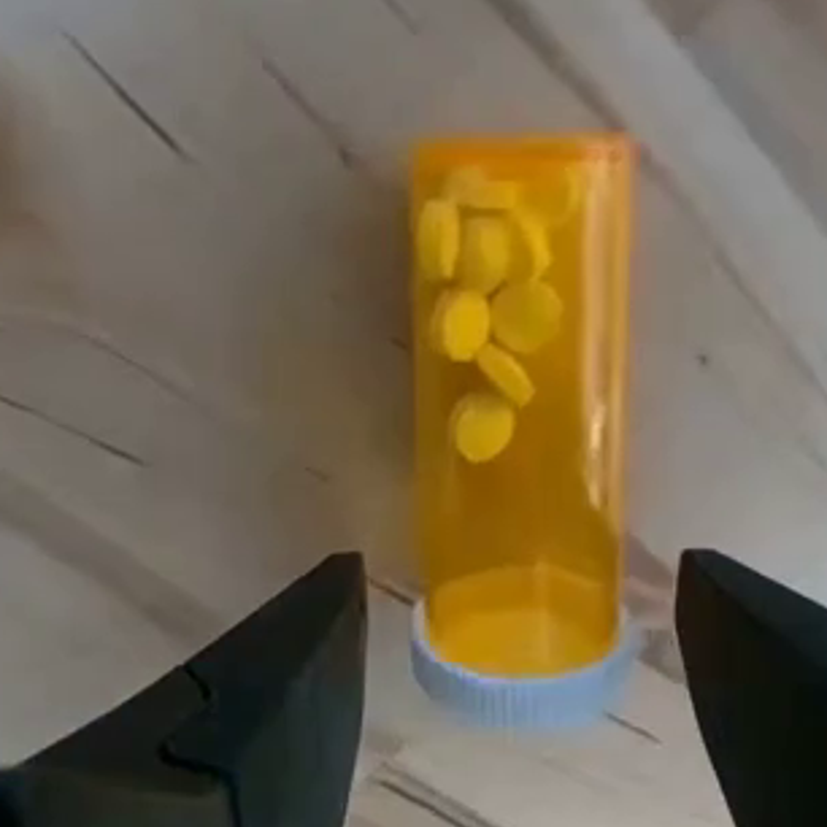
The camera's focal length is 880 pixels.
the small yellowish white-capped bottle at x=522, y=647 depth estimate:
105 millimeters
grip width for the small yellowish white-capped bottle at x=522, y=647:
25 millimeters
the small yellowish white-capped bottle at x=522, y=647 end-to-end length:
67 millimeters
